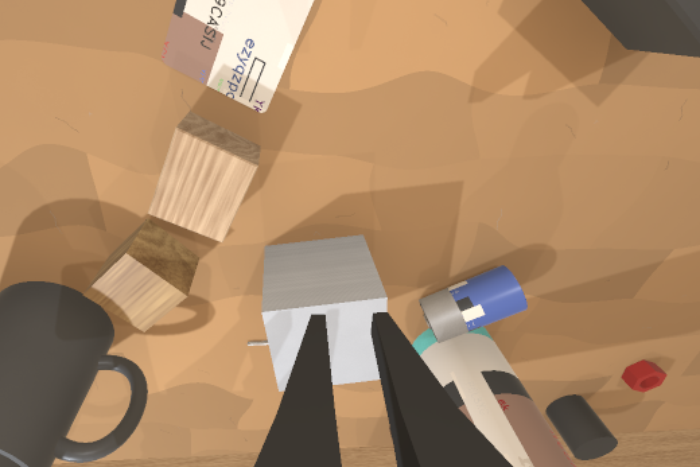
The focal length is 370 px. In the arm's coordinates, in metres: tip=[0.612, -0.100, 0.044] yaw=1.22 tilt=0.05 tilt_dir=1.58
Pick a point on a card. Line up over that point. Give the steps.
Card: pixel (244, 12)
Where the gripper would land: (322, 208)
Error right in the picture ~ -0.036 m
Error up in the picture ~ 0.100 m
Picture right, in the arm's axes = (cos(yaw), sin(yaw)) = (cos(1.22), sin(1.22)) = (0.344, 0.939)
Picture up, in the arm's axes = (-sin(yaw), cos(yaw)) = (-0.939, 0.344)
Move = error right * picture right + error up * picture up = -0.036 * (0.344, 0.939) + 0.100 * (-0.939, 0.344) = (-0.106, 0.001) m
New position = tip + move = (0.612, -0.100) + (-0.106, 0.001) = (0.506, -0.099) m
Distance to move = sqrt((-0.106)**2 + 0.001**2) = 0.106 m
Lined up already (within 0.02 m)? 0.106 >= 0.02, so no
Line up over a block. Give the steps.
Block: pixel (329, 290)
Where the gripper would land: (322, 208)
Error right in the picture ~ -0.002 m
Error up in the picture ~ -0.022 m
Picture right, in the arm's axes = (cos(yaw), sin(yaw)) = (cos(1.22), sin(1.22)) = (0.344, 0.939)
Picture up, in the arm's axes = (-sin(yaw), cos(yaw)) = (-0.939, 0.344)
Move = error right * picture right + error up * picture up = -0.002 * (0.344, 0.939) + (-0.022) * (-0.939, 0.344) = (0.020, -0.009) m
New position = tip + move = (0.612, -0.100) + (0.020, -0.009) = (0.632, -0.109) m
Distance to move = sqrt(0.020**2 + (-0.009)**2) = 0.022 m
Lined up already (within 0.02 m)? 0.022 >= 0.02, so no
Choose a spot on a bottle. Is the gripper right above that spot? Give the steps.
Bottle: pixel (521, 436)
Where the gripper would land: (322, 208)
Error right in the picture ~ 0.103 m
Error up in the picture ~ -0.101 m
Picture right, in the arm's axes = (cos(yaw), sin(yaw)) = (cos(1.22), sin(1.22)) = (0.344, 0.939)
Picture up, in the arm's axes = (-sin(yaw), cos(yaw)) = (-0.939, 0.344)
Move = error right * picture right + error up * picture up = 0.103 * (0.344, 0.939) + (-0.101) * (-0.939, 0.344) = (0.130, 0.062) m
New position = tip + move = (0.612, -0.100) + (0.130, 0.062) = (0.742, -0.038) m
Distance to move = sqrt(0.130**2 + 0.062**2) = 0.144 m
Lined up (within 0.02 m)? 0.144 >= 0.02, so no
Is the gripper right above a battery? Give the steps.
Battery: pixel (473, 303)
Where the gripper would land: (322, 208)
Error right in the picture ~ 0.095 m
Error up in the picture ~ -0.060 m
Picture right, in the arm's axes = (cos(yaw), sin(yaw)) = (cos(1.22), sin(1.22)) = (0.344, 0.939)
Picture up, in the arm's axes = (-sin(yaw), cos(yaw)) = (-0.939, 0.344)
Move = error right * picture right + error up * picture up = 0.095 * (0.344, 0.939) + (-0.060) * (-0.939, 0.344) = (0.089, 0.069) m
New position = tip + move = (0.612, -0.100) + (0.089, 0.069) = (0.701, -0.031) m
Distance to move = sqrt(0.089**2 + 0.069**2) = 0.113 m
Lined up (within 0.02 m)? 0.113 >= 0.02, so no
